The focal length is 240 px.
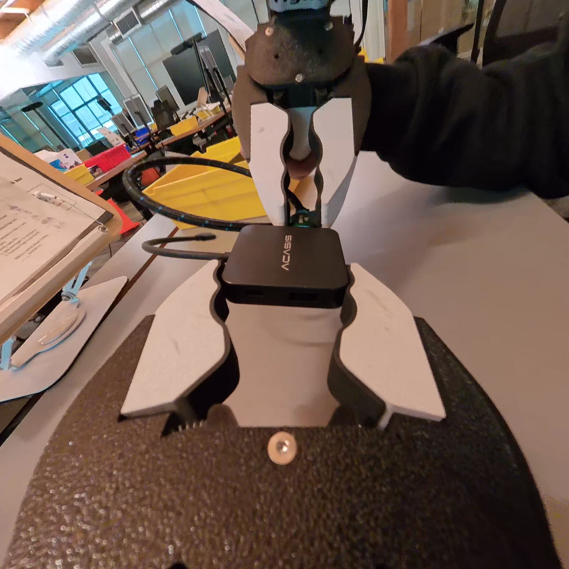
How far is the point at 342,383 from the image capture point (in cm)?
7.1

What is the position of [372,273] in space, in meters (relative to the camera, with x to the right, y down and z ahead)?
(0.095, -0.012, 0.256)

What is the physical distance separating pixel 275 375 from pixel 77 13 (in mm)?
7398

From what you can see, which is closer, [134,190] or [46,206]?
[134,190]

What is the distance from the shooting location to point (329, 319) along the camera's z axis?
0.235 m

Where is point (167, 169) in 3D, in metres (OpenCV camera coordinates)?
(-1.445, -1.427, 2.951)

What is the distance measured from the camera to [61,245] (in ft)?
1.067

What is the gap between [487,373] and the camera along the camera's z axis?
160 mm

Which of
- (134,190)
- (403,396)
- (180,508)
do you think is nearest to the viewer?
(180,508)

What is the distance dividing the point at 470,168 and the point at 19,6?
25.239ft

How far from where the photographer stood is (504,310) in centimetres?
18.4

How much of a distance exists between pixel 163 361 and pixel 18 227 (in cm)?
39.9

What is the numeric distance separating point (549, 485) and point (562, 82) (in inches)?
12.84

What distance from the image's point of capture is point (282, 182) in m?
0.158

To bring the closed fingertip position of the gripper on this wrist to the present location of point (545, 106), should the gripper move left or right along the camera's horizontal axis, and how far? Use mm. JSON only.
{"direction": "right", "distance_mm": 248}

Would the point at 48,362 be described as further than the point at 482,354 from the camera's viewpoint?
Yes

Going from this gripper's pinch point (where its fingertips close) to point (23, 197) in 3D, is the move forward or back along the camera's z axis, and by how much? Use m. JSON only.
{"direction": "forward", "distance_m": 0.187}

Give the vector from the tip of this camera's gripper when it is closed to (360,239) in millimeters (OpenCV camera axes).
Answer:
(97, -47, 162)

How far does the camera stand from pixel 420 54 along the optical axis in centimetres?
22.5

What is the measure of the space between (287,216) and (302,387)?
135 millimetres

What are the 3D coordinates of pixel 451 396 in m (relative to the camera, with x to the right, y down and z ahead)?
(0.044, 0.029, 0.063)

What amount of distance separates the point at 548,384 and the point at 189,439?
20.6 cm

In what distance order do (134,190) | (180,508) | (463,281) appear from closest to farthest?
(180,508) < (134,190) < (463,281)

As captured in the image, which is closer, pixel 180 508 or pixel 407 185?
pixel 180 508

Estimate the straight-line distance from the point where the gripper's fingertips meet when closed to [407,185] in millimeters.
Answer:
311

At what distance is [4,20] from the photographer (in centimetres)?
434.0

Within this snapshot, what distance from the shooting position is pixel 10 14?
4.307 meters
